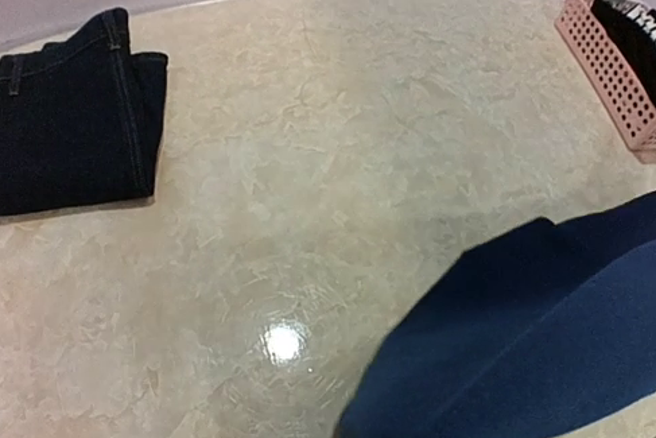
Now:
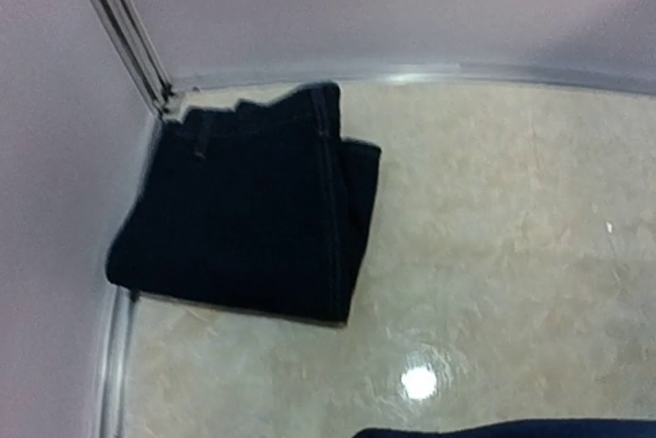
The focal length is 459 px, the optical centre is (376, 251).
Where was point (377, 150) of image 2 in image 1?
[164, 57]
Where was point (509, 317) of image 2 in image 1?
[298, 167]
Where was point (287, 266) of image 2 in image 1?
[94, 156]
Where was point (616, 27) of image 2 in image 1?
out of view
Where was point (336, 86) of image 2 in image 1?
[124, 10]
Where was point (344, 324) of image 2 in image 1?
[151, 199]
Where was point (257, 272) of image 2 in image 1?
[70, 169]
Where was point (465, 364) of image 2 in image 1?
[264, 211]
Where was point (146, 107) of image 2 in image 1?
out of view
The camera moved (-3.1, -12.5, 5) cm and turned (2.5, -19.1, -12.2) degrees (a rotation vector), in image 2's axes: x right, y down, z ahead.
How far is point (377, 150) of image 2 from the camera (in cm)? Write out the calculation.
Match in image 1: (164, 57)
Lens distortion: too large to triangulate
Depth ≈ 45.7 cm
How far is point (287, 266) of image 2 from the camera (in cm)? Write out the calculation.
Match in image 1: (94, 156)
Lens distortion: too large to triangulate
Depth ≈ 39.3 cm
